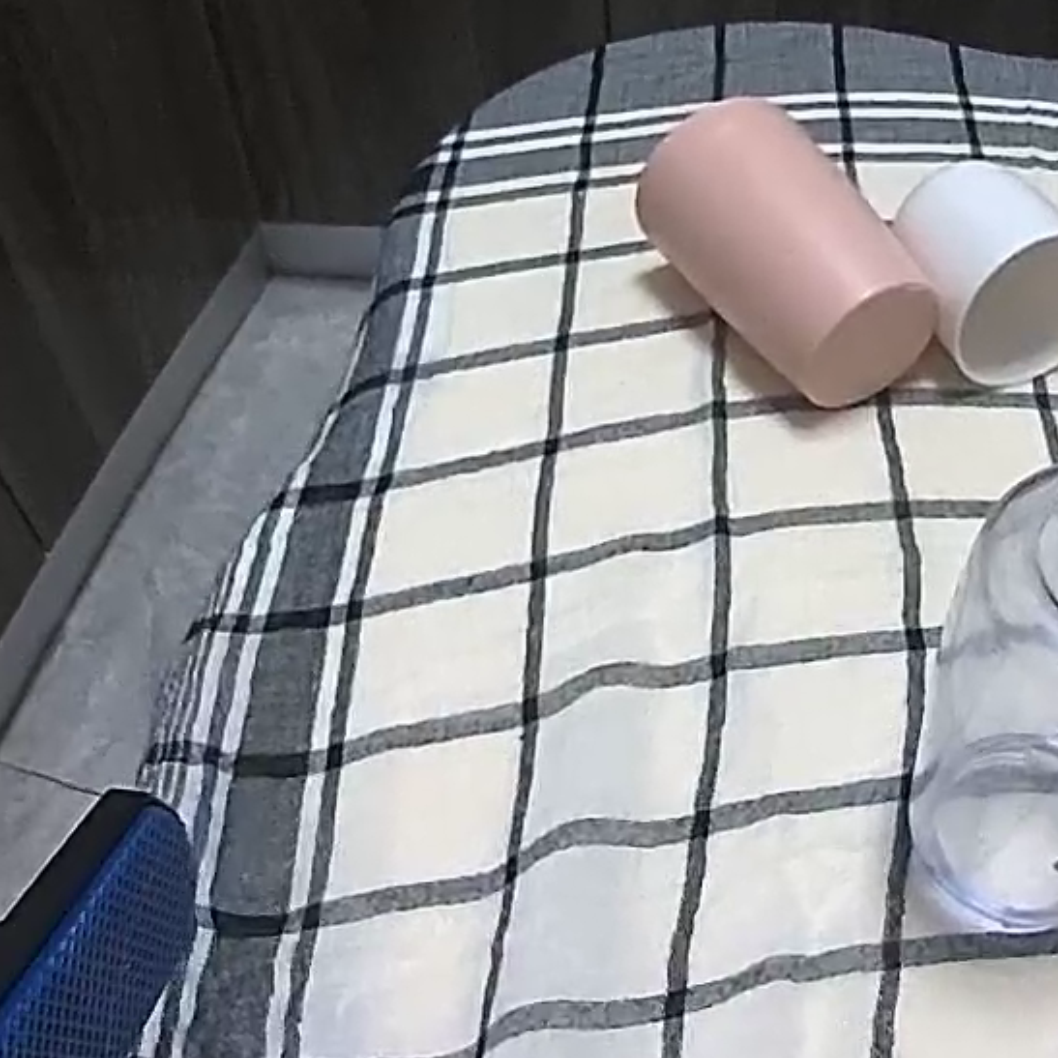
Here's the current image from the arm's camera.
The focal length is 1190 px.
- After turning the printed photo 180 degrees, which side of the pink cup seen at (751, 205) is the white cup seen at (1020, 277) on, left or right?
= left
- A tool is carried from the pink cup seen at (751, 205) straight over to the white cup seen at (1020, 277). Does it head left or right in the picture?
= right
